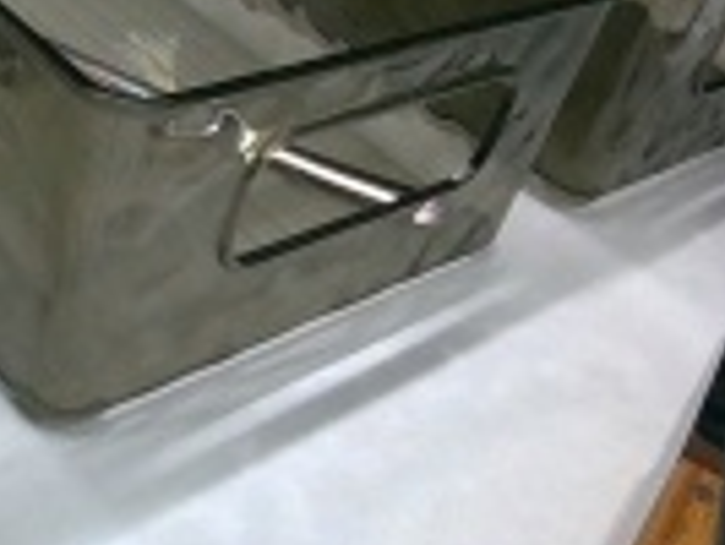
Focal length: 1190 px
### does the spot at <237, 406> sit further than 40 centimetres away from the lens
No.

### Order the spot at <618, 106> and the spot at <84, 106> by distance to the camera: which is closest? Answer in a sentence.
Pretty sure it's the spot at <84, 106>.

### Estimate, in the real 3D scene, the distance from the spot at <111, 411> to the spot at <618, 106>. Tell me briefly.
~17.4 centimetres

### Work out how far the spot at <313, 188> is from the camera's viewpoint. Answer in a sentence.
It's roughly 31.7 centimetres from the lens.

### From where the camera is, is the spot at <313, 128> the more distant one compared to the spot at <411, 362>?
No.

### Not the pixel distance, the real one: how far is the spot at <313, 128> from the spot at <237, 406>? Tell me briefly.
Somewhere around 6.3 centimetres.

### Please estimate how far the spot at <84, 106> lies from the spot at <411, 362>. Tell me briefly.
11.9 centimetres or so.

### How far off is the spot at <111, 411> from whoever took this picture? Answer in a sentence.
The camera is 23.5 centimetres from the spot at <111, 411>.

